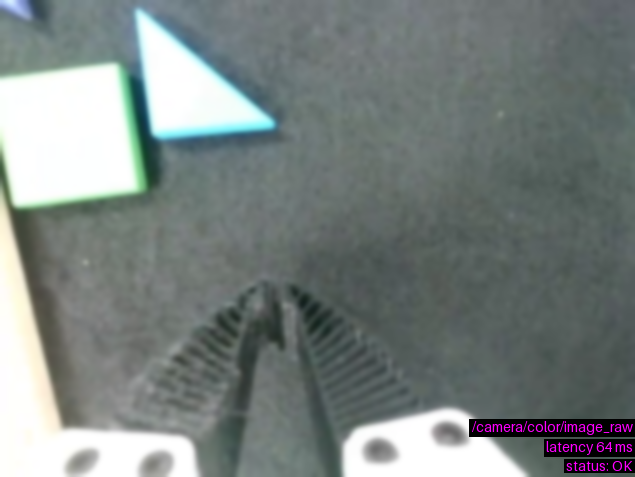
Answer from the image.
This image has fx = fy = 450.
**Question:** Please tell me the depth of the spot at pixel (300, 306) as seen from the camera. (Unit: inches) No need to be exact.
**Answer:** 5 inches

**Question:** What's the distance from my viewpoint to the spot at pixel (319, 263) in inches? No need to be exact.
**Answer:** 6 inches

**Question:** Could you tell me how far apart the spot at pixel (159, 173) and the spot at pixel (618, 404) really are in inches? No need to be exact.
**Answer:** 6 inches

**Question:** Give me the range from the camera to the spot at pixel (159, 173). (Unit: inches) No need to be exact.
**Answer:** 5 inches

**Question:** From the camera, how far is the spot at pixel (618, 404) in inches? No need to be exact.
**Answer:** 6 inches

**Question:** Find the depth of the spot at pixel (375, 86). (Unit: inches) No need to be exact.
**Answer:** 5 inches

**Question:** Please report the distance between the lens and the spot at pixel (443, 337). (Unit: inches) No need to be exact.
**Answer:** 6 inches

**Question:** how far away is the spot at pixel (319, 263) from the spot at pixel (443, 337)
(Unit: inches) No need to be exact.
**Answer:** 2 inches

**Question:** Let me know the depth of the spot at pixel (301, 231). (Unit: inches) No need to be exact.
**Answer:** 5 inches

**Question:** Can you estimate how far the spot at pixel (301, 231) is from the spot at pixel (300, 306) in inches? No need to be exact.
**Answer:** 1 inch

